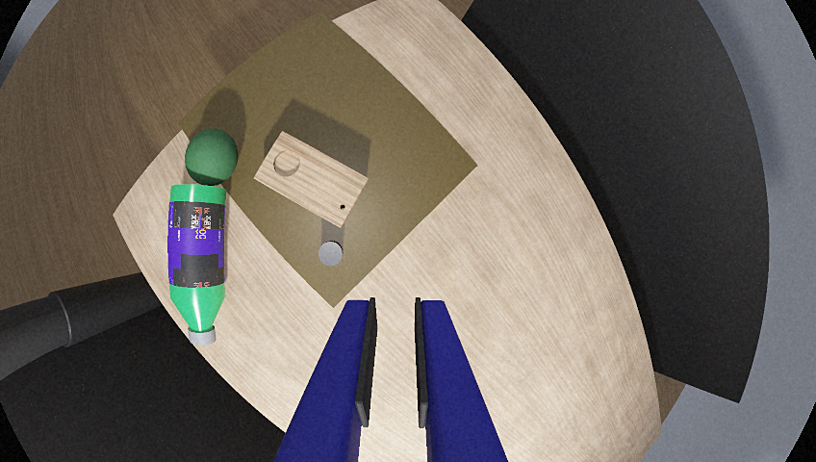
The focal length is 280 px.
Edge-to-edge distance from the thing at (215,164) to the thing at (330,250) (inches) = 5 in
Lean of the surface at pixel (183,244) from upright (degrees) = 83 degrees
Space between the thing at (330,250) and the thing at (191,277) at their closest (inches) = 4 in
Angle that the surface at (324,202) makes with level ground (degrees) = 0 degrees
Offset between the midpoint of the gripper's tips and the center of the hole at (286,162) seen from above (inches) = 4 in
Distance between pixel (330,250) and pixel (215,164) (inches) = 5 in
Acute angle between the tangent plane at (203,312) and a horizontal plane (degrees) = 50 degrees
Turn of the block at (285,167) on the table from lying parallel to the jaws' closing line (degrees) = 29 degrees
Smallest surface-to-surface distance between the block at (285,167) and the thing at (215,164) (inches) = 1 in
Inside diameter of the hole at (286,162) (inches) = 1 in
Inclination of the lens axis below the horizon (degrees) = 78 degrees
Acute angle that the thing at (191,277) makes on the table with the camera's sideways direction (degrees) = 88 degrees
